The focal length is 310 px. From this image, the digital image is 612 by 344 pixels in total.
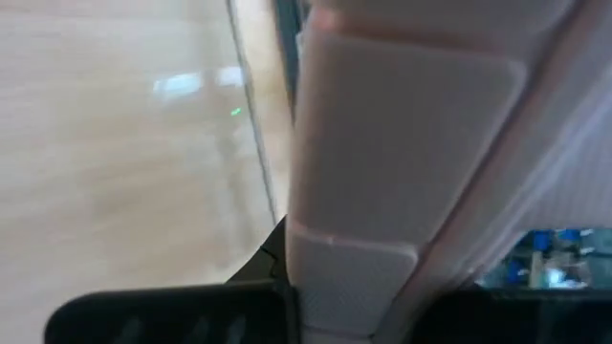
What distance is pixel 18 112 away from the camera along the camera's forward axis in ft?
0.68

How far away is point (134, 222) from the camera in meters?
0.27

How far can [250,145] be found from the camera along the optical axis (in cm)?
35.8

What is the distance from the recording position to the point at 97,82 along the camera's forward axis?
240 mm

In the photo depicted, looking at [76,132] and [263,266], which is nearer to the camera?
[263,266]

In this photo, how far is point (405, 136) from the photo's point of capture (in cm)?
4.7

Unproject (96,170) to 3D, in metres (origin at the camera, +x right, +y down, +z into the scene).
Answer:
(-0.167, -0.003, 0.241)

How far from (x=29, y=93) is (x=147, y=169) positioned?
95 millimetres

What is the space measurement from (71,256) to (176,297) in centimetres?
26.1

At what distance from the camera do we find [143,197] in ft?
0.89

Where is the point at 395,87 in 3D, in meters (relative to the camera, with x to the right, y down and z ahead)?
(0.012, -0.012, 0.043)

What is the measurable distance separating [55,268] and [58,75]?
0.14 metres

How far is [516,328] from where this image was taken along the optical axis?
0.04 meters

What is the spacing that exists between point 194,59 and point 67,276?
0.703 ft

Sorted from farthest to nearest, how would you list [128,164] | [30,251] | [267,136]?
[267,136] > [128,164] > [30,251]

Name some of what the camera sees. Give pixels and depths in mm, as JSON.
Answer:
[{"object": "pink strap", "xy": [402, 163], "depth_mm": 49}]

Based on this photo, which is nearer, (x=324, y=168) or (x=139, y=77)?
(x=324, y=168)

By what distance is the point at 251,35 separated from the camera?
0.35 m
